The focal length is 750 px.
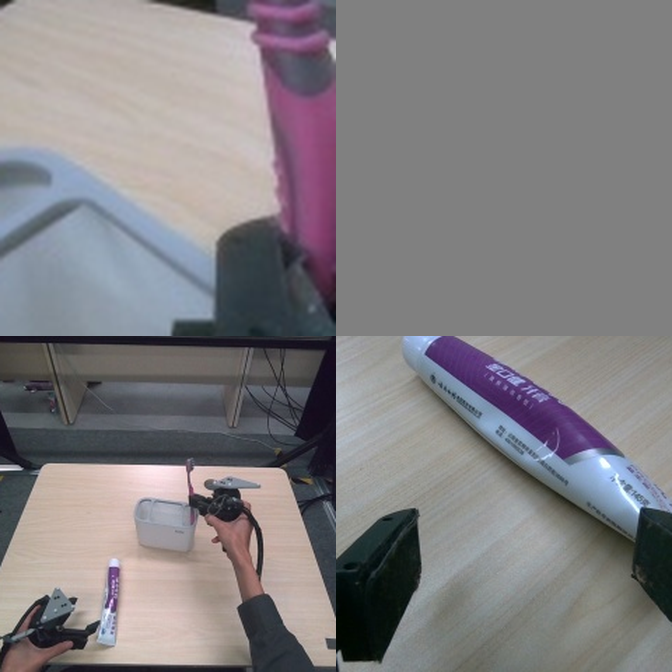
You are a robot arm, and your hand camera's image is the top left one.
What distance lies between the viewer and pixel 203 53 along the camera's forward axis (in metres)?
0.461

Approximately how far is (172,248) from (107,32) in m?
0.368

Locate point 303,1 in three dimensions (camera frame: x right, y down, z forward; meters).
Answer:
(0.017, -0.020, 0.091)

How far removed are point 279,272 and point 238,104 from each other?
32.4 centimetres

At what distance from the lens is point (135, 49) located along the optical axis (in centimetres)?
48.4

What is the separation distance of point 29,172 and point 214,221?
0.488 feet

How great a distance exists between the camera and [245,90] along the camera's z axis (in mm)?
416

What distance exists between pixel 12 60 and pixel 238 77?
0.164 meters

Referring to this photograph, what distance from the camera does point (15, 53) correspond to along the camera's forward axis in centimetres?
51.9

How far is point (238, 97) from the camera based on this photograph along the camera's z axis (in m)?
0.414

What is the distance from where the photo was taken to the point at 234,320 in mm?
78

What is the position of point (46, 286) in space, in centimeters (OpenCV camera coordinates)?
(-3.1, 3.1, 19.7)

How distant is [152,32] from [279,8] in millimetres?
413

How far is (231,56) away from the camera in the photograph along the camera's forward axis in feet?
1.479

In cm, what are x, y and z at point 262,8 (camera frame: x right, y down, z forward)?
(1.2, -1.9, 9.2)

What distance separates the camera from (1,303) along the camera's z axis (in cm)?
19.1

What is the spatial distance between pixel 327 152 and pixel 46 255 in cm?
11.5

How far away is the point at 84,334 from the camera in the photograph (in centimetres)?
21.3
